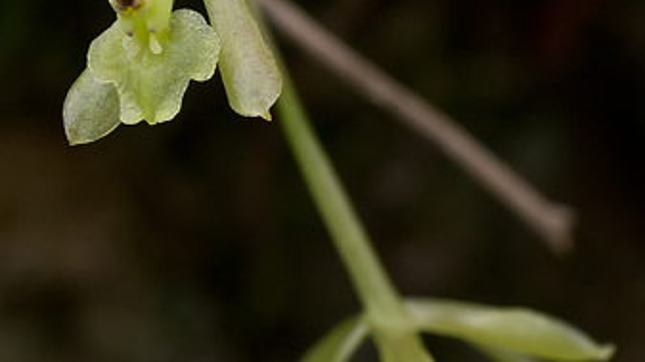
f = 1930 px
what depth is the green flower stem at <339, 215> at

The green flower stem at <339, 215> is at a depth of 11.9 cm.

